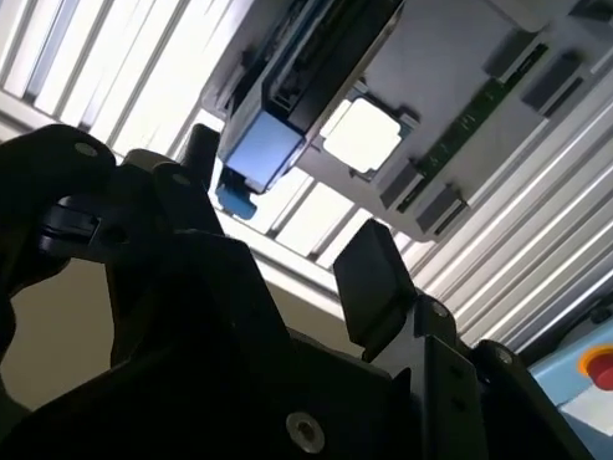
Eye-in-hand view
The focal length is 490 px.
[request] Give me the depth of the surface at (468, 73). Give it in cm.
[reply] around 32.8 cm
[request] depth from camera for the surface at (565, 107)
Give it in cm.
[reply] around 32.2 cm
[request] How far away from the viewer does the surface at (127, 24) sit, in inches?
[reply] around 11.8 in
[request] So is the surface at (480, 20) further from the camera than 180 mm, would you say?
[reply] yep
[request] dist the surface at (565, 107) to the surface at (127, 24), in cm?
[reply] around 28.4 cm
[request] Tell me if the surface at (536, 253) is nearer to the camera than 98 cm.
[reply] yep
